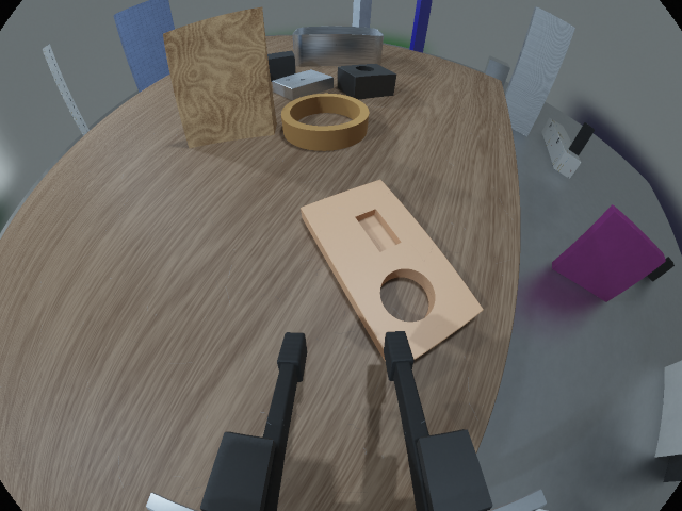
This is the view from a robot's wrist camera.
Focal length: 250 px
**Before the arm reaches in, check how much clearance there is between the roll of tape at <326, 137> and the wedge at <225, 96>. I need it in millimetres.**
10 millimeters.

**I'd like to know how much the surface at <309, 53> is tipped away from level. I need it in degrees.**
90 degrees.

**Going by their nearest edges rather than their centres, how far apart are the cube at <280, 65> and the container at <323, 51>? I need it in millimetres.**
33 millimeters.

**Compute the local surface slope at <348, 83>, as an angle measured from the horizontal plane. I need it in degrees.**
90 degrees.

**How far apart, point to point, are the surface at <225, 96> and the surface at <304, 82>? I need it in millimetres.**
135 millimeters.

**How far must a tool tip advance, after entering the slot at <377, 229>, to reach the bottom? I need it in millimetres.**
7 millimeters.

